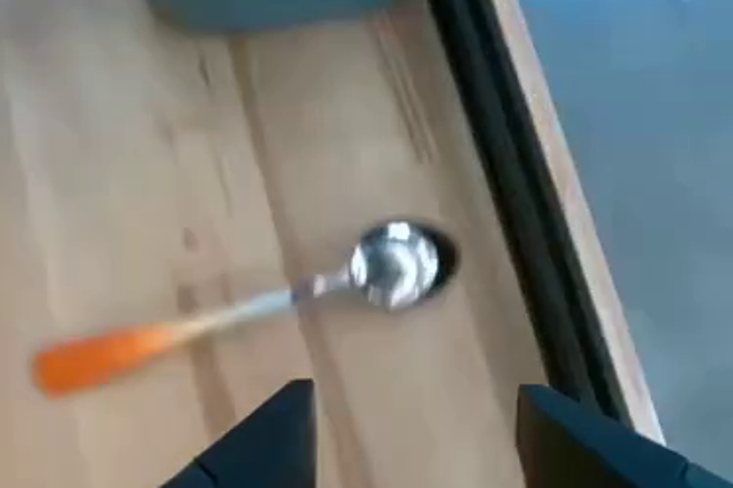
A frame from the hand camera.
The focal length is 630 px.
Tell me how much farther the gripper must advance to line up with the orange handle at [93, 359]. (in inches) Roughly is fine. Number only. 4
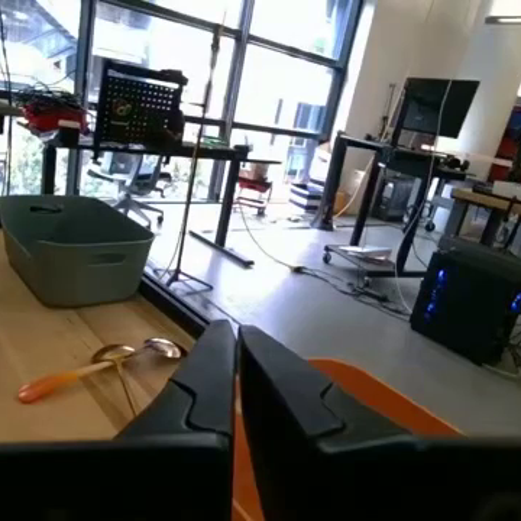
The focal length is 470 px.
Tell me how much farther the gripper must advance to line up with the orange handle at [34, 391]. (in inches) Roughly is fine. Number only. 8
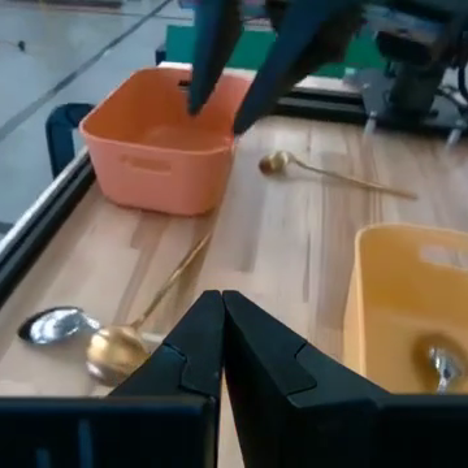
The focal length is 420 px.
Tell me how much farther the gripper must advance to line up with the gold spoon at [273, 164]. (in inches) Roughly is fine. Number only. 15
